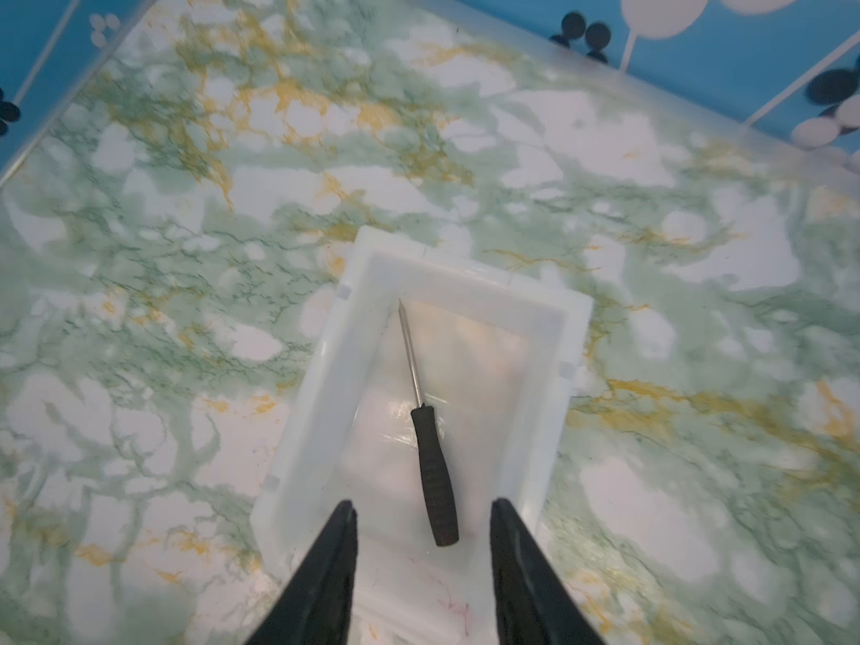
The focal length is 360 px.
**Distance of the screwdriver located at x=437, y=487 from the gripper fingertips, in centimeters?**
12.9

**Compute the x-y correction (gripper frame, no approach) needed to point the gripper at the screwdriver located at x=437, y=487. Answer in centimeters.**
right by 1.9, then down by 9.4

